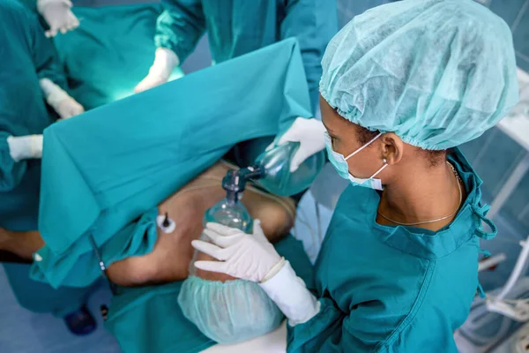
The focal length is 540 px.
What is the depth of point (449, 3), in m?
0.713
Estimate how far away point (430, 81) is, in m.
0.714
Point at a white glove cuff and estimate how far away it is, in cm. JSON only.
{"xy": [291, 296], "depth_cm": 94.0}
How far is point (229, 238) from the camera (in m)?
0.981
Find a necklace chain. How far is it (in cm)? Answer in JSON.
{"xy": [438, 219], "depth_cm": 85.5}
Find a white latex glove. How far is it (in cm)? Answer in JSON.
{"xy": [258, 268], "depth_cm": 95.9}
